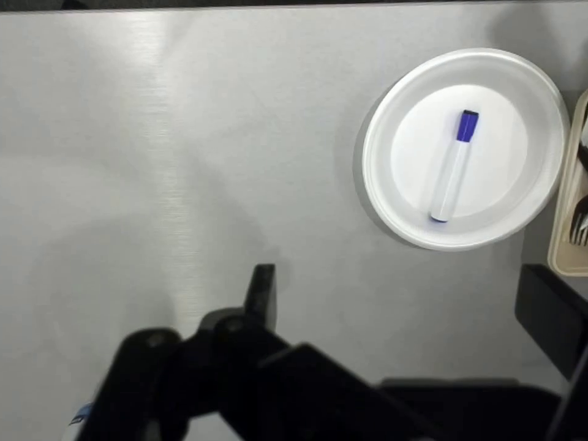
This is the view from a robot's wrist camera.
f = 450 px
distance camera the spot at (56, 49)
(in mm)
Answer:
around 483 mm
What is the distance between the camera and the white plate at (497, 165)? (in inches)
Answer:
around 20.1 in
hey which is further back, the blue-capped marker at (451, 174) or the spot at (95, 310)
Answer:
the spot at (95, 310)
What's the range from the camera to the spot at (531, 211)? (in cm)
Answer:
around 51.0 cm
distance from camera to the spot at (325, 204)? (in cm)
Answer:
around 54.1 cm
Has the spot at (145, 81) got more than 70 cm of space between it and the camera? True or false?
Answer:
false
